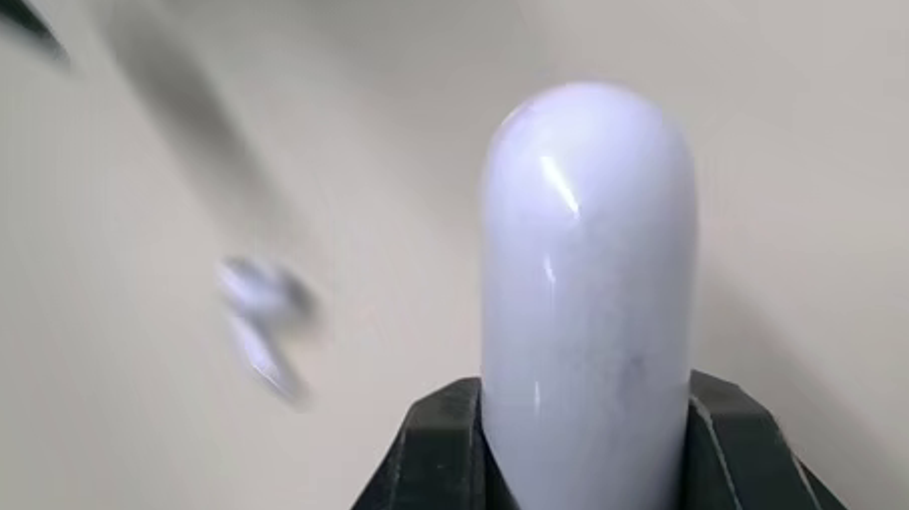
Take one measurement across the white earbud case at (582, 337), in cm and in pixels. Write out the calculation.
Physical size ~ 2.0 cm
Edges: (483, 337), (689, 339)
Apparent size = sqrt((689 - 483)**2 + (339 - 337)**2) = 206 px
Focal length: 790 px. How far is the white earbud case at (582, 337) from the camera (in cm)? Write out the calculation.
Depth = focal length * physical size / apparent size = 790 * 2.0 / 206 = 7.7 cm
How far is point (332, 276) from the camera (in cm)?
19.0
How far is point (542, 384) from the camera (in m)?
0.07
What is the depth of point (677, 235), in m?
0.07
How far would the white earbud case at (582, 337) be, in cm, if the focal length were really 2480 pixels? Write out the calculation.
Depth = focal length * physical size / apparent size = 2480 * 2.0 / 206 = 24.1 cm
